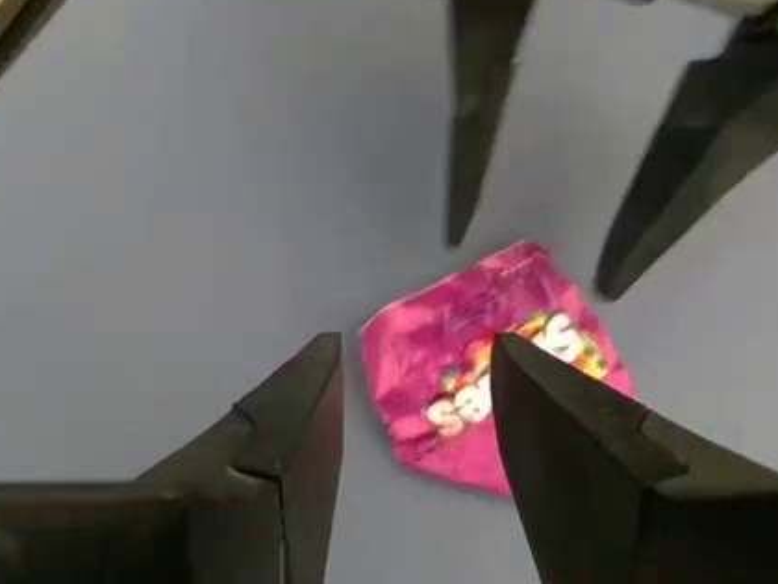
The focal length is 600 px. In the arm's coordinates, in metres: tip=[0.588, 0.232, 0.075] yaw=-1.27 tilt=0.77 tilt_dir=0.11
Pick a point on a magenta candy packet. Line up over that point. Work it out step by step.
Magenta candy packet: at (428, 334)
Spot straight below the gripper: (357, 408)
Error right in the image ≈ 0.020 m
Error up in the image ≈ 0.021 m
Image right, in the arm's axes = (cos(yaw), sin(yaw)) = (cos(-1.27), sin(-1.27)) = (0.296, -0.955)
Image up, in the arm's axes = (-sin(yaw), cos(yaw)) = (0.955, 0.296)
Move = error right * image right + error up * image up = 0.020 * (0.296, -0.955) + 0.021 * (0.955, 0.296) = (0.026, -0.013) m
New position = tip + move = (0.588, 0.232) + (0.026, -0.013) = (0.614, 0.219) m
Distance to move = sqrt(0.026^2 + (-0.013)^2) = 0.029 m
Lined up before moving (within 0.02 m)? 0.029 >= 0.02, so no
